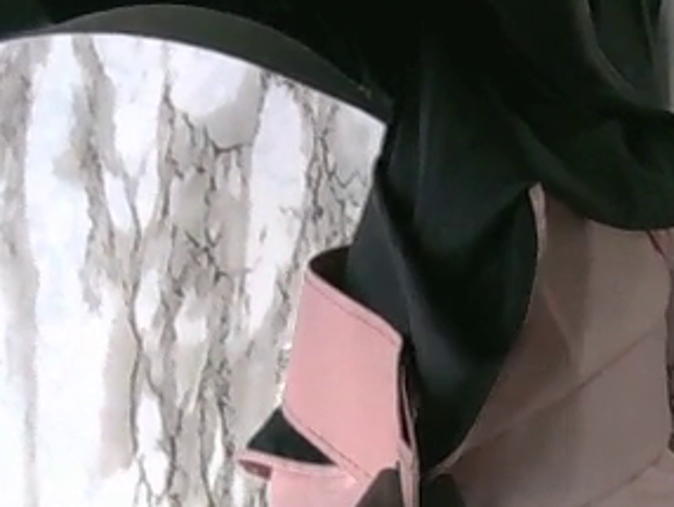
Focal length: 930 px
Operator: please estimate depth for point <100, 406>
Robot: I'd estimate 0.319 m.
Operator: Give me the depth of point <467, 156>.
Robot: Close to 0.138 m.
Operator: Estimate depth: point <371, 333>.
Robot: Roughly 0.155 m.
